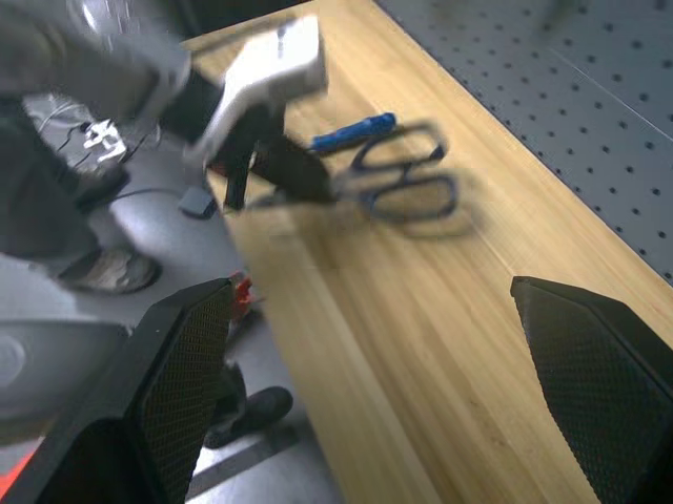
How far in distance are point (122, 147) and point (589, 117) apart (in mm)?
1310

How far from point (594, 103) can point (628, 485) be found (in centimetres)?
31.6

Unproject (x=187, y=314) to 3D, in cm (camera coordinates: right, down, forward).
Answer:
(-2.7, 1.2, 7.7)

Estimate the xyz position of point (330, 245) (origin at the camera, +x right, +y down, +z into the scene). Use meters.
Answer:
(0.000, -0.006, 0.355)

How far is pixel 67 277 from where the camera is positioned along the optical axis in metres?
0.969

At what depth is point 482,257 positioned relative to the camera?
337 mm

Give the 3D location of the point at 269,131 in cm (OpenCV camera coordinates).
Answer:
(-3.8, -7.5, 26.0)

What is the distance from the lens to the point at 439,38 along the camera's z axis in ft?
1.455

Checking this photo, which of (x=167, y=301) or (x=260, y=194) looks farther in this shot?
(x=260, y=194)

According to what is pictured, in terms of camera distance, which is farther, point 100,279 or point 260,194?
point 100,279

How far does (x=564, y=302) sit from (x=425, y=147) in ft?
1.120

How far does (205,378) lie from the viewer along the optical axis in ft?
0.274

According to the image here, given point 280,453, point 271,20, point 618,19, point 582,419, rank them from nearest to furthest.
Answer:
point 582,419
point 618,19
point 271,20
point 280,453

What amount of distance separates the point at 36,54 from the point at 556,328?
0.249m

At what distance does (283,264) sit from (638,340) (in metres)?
0.296

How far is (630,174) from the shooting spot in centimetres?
30.2

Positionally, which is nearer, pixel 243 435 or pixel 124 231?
pixel 243 435

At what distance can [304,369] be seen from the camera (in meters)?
0.304

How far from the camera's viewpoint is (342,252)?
0.350 metres

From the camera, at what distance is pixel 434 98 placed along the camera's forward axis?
0.435m

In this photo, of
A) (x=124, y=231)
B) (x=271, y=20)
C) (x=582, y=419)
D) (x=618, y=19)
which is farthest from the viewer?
(x=124, y=231)

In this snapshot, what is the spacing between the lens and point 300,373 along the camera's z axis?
0.992ft

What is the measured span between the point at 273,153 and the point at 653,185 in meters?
0.266
